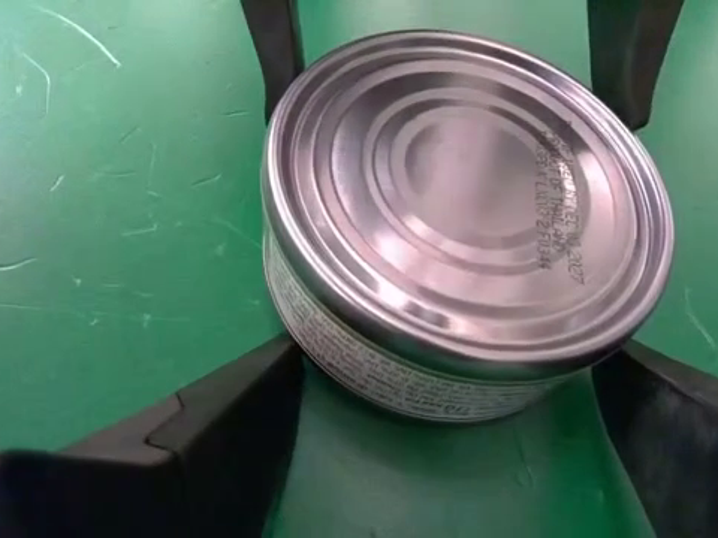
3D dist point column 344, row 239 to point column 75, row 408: 2.9 inches
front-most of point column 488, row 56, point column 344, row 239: point column 344, row 239
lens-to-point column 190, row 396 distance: 3.0 inches
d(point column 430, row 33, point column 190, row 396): 3.6 inches
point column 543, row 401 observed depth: 4.3 inches
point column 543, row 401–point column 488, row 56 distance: 3.2 inches
